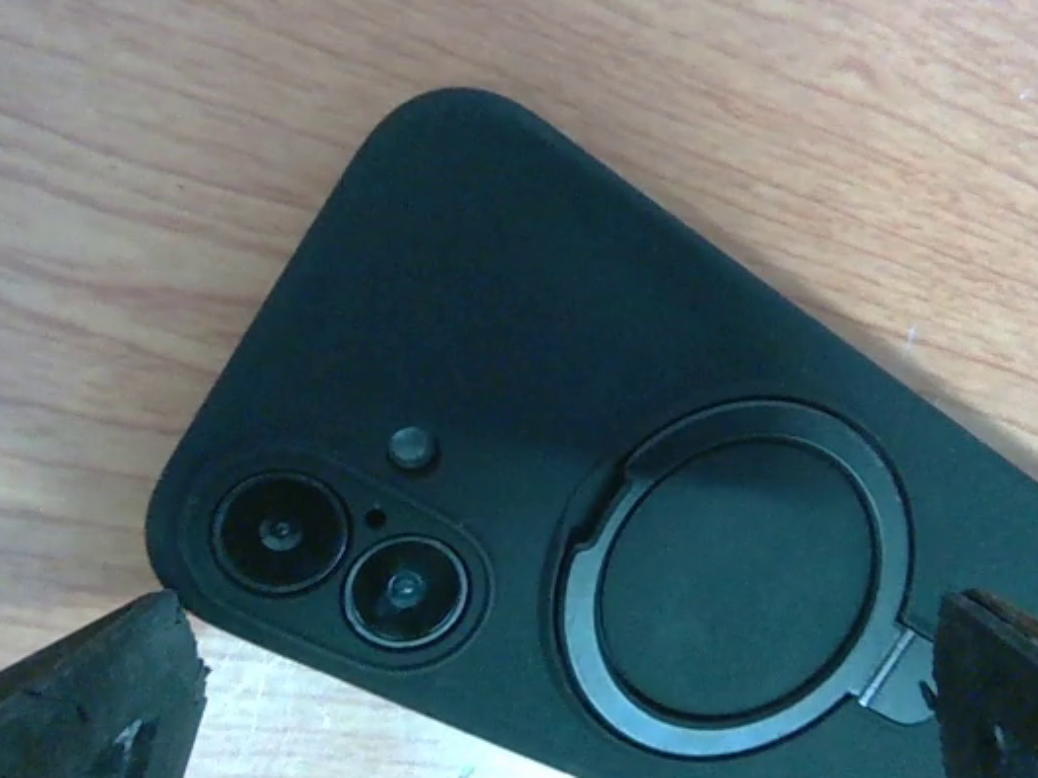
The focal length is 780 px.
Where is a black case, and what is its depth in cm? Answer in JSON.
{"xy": [486, 295], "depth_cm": 9.4}
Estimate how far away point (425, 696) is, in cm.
10.3
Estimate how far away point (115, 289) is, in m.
0.095
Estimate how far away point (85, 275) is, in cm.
9.4
